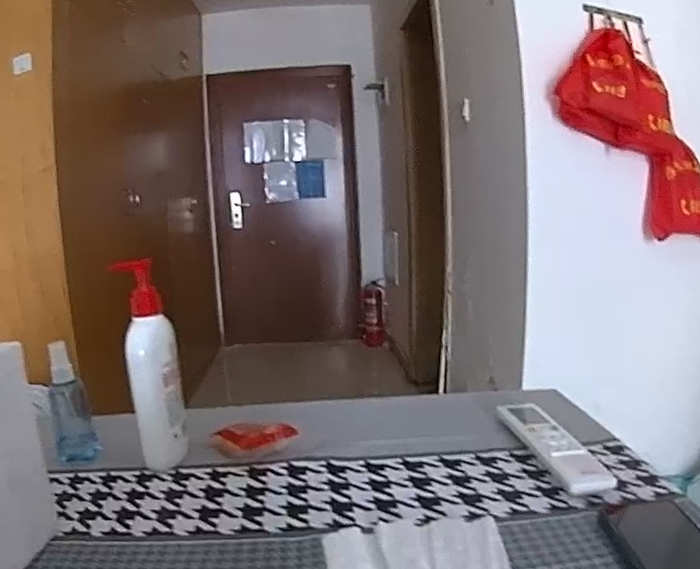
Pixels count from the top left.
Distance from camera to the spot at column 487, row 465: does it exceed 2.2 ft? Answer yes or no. no
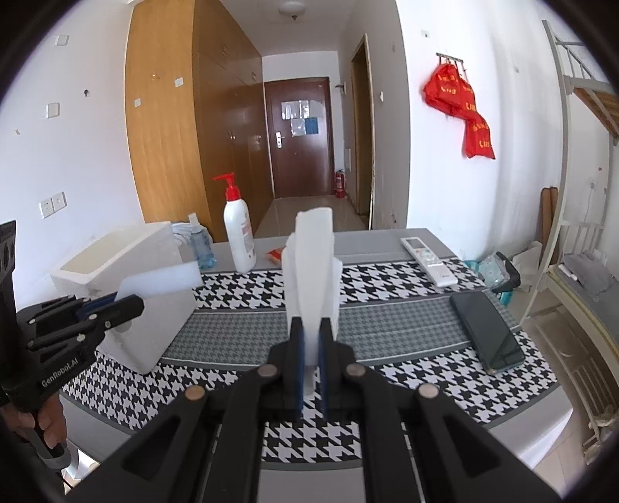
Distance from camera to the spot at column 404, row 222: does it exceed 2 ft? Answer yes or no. yes
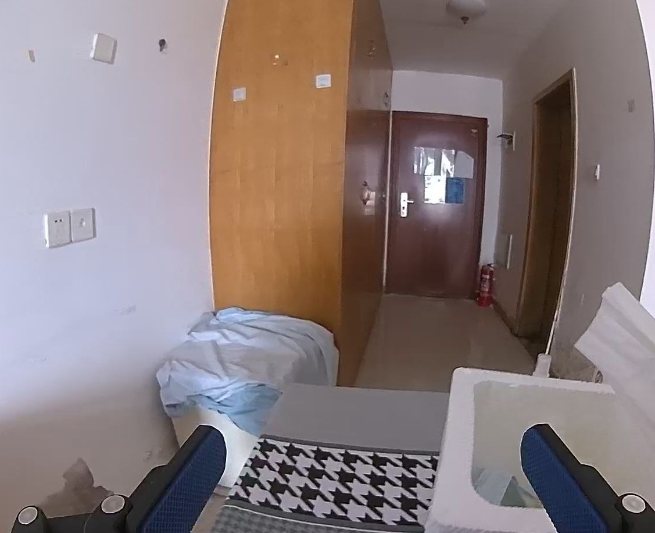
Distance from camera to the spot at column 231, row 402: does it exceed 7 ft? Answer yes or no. no
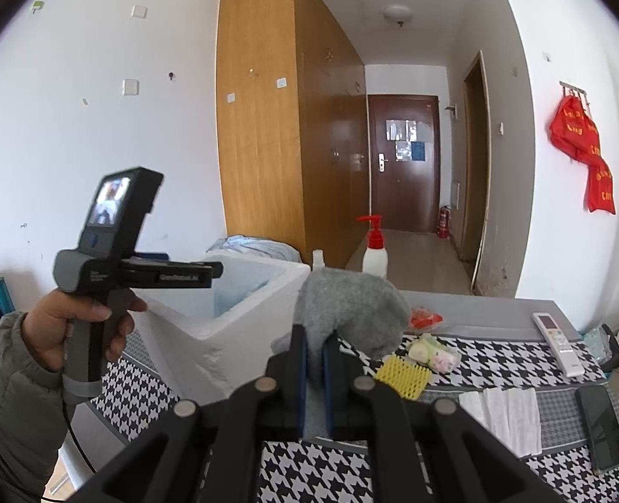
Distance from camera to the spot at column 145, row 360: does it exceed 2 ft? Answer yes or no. no
